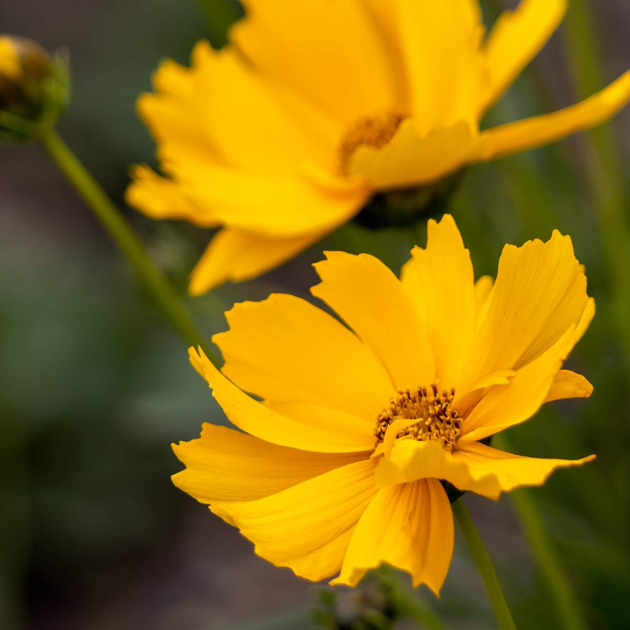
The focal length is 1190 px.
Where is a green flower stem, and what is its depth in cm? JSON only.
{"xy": [125, 239], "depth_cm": 18.8}
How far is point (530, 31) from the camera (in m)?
0.20
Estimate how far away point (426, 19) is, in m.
0.20
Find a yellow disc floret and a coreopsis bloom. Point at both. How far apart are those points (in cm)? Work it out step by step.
Yellow disc floret: pixel (423, 412), depth: about 14.4 cm
Coreopsis bloom: pixel (384, 404), depth: about 14.8 cm
Gap in the image plane: about 0.5 cm
Depth gap = 14.8 - 14.4 = 0.4 cm
Straight-line distance = sqrt(gap in the image plane^2 + depth gap^2) = sqrt(0.5^2 + 0.4^2) = 0.6 cm
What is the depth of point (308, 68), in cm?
22.5
